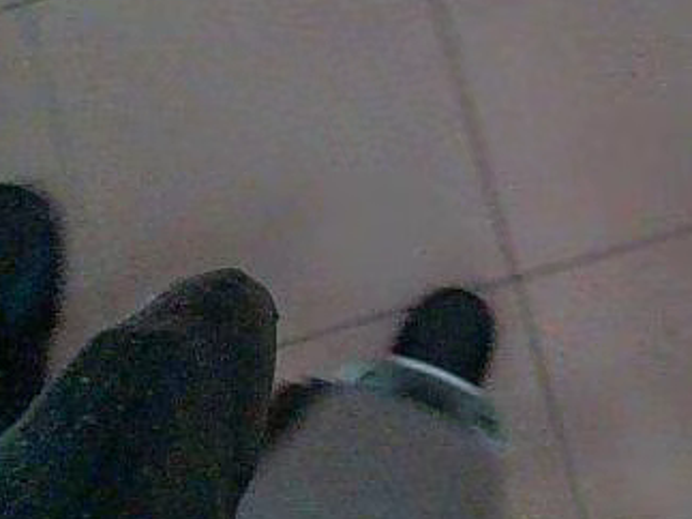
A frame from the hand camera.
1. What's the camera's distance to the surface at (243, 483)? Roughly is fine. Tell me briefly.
Roughly 10cm.
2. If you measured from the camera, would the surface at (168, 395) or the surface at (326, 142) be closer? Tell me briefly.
The surface at (168, 395), by the look of it.
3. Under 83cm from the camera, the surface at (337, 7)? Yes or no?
Yes
